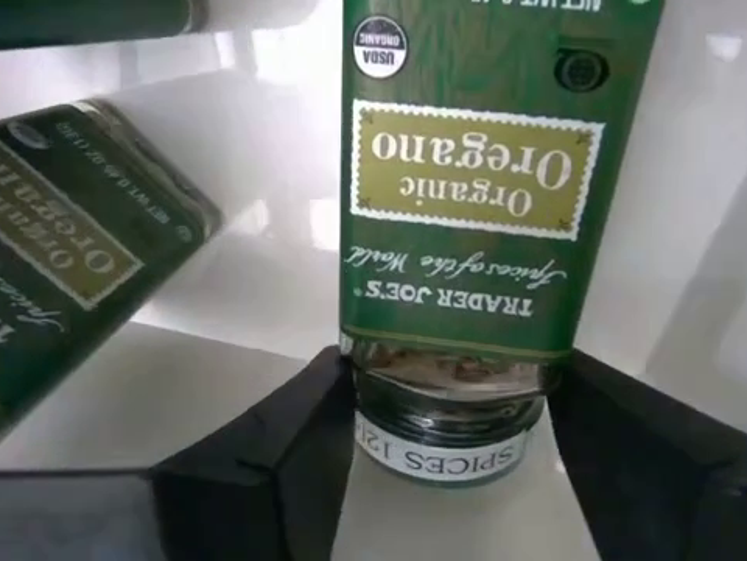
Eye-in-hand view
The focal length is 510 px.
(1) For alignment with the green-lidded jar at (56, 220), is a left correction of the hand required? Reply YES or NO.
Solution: YES.
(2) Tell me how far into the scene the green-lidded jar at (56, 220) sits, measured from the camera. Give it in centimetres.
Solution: 9.6 centimeters.
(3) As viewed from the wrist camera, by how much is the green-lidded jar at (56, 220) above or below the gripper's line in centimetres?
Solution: Up by 3.4 centimeters.
